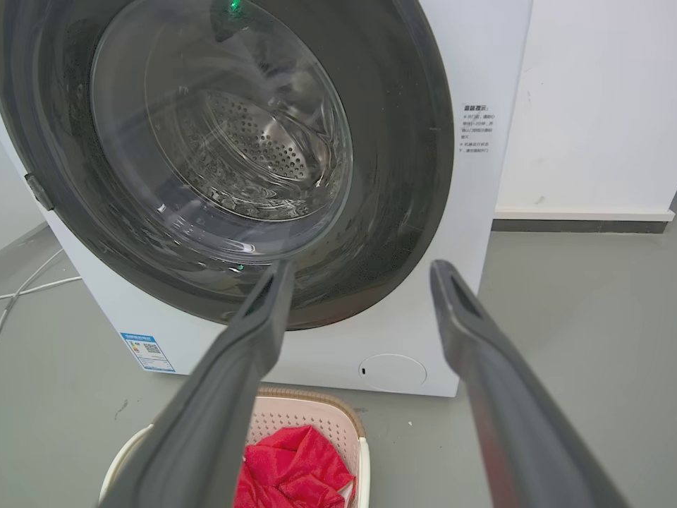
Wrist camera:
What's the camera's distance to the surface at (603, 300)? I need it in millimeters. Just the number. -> 770
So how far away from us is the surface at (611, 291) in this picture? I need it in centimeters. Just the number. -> 78.9
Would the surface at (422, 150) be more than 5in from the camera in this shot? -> yes
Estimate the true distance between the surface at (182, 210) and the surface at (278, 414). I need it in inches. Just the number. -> 13.0
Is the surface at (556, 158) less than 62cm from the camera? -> no
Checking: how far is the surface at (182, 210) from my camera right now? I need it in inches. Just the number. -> 18.7
